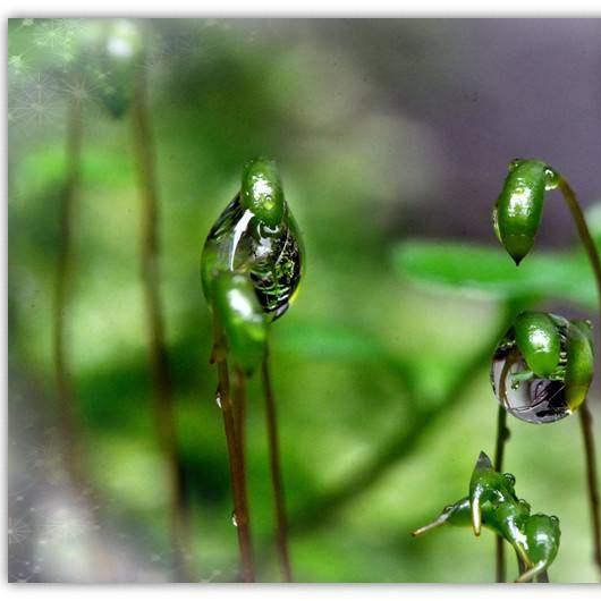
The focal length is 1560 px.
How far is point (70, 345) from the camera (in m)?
0.071
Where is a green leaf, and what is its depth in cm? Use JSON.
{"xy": [570, 277], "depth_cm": 7.1}
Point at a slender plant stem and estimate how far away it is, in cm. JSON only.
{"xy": [159, 328], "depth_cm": 7.2}
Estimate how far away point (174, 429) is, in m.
0.072
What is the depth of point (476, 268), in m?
0.070
